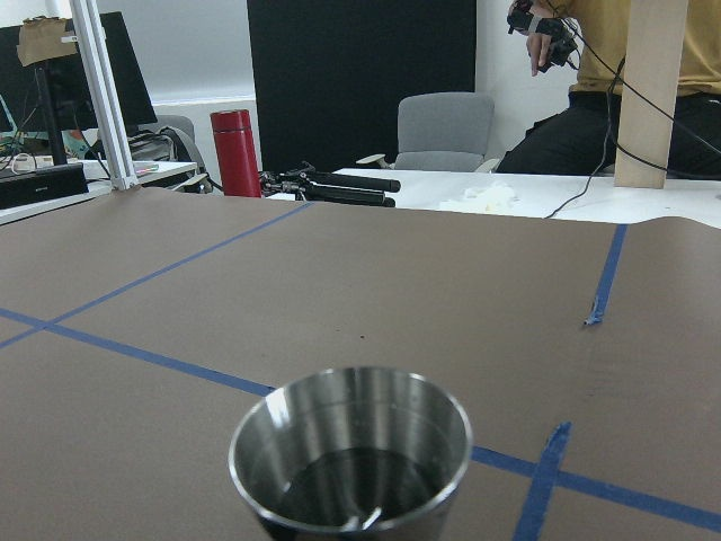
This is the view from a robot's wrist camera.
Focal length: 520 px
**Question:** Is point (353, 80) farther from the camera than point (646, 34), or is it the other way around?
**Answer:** Comparing how far point (353, 80) and point (646, 34) are from the camera, the farther is point (353, 80).

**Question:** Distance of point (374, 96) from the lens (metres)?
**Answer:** In this image, the depth of point (374, 96) is roughly 2.5 metres.

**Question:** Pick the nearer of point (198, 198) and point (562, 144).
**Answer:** Point (198, 198) and point (562, 144) differ in depth, and the closer of them is point (198, 198).

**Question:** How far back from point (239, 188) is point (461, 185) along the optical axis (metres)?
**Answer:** Seen from the camera, point (461, 185) lies further off than point (239, 188) by about 0.3 metres.

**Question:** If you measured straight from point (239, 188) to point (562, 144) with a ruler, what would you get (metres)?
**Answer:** A straight line from point (239, 188) to point (562, 144) would be 0.8 metres long.

